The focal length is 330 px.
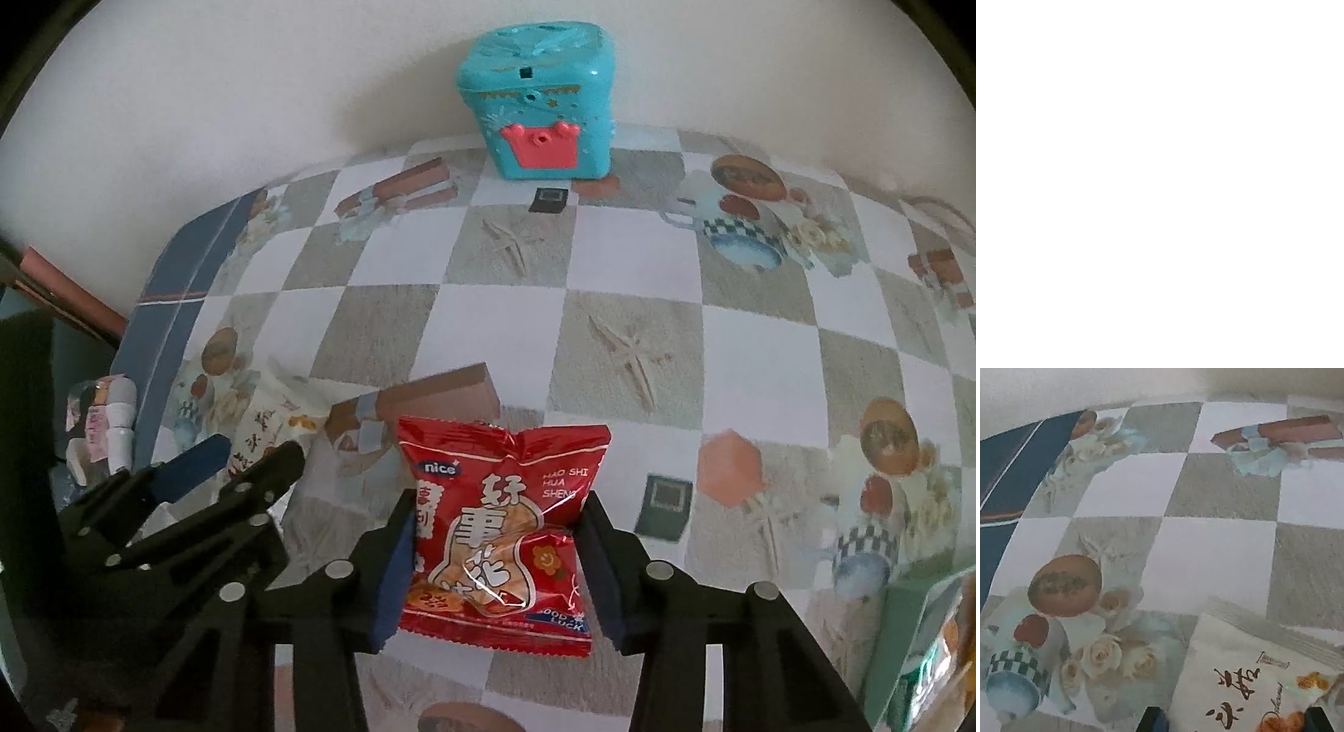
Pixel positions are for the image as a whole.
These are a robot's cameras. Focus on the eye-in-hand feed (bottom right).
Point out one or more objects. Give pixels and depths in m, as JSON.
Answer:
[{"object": "white snack packet", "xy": [1238, 719], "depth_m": 0.104}]

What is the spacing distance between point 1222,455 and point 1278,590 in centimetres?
11.1

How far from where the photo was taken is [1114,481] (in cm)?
23.3

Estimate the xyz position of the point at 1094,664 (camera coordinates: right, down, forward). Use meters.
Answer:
(-0.035, 0.055, 0.156)

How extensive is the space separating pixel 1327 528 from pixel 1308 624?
6.0cm

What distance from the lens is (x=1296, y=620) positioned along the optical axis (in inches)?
5.53

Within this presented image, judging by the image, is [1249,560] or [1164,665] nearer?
[1164,665]

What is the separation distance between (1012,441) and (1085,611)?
262 millimetres

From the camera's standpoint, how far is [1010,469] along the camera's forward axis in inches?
11.75

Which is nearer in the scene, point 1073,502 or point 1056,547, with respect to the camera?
point 1056,547

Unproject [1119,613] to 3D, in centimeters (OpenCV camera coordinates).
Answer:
(-2.2, 3.2, 16.8)

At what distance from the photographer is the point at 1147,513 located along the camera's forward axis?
8.05 inches

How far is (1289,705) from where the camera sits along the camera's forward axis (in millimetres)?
102

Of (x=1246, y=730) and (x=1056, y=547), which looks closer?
(x=1246, y=730)

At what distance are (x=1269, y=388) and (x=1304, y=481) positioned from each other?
12.1 centimetres

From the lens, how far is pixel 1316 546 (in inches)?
6.33

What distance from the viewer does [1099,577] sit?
0.19 meters

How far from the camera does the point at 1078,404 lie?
322 mm
